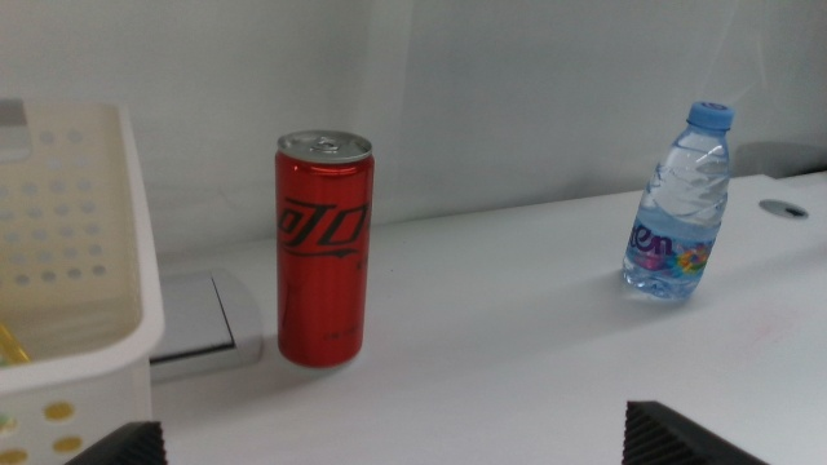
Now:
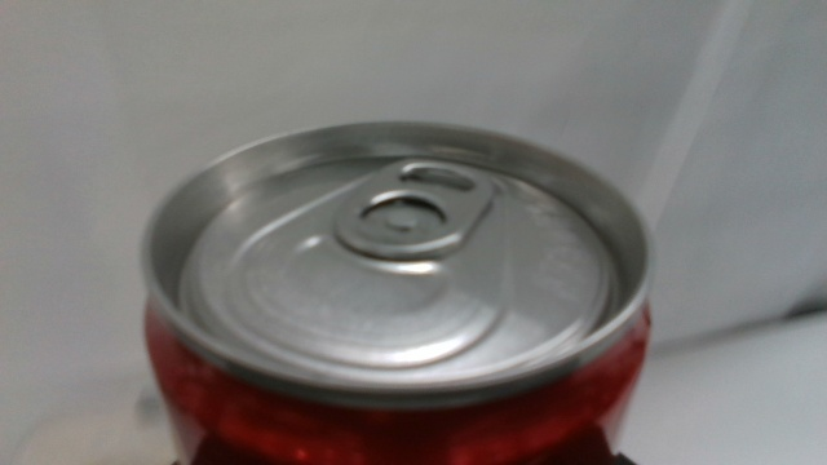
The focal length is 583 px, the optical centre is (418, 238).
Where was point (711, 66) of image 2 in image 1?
out of view
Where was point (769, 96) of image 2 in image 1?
out of view
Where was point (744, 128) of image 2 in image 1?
out of view
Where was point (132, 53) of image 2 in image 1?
out of view
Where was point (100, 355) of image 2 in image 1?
out of view
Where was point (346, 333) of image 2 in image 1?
out of view
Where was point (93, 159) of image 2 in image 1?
out of view
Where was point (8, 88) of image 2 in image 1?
out of view
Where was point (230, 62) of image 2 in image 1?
out of view
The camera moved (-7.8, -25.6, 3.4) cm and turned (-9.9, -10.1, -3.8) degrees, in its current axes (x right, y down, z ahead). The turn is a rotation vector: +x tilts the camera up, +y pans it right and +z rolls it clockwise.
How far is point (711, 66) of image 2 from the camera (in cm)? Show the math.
In image 1: out of view, so can't triangulate
Estimated depth ≈ 27.2 cm
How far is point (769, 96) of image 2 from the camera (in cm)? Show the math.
In image 1: out of view, so can't triangulate
Estimated depth ≈ 30.2 cm
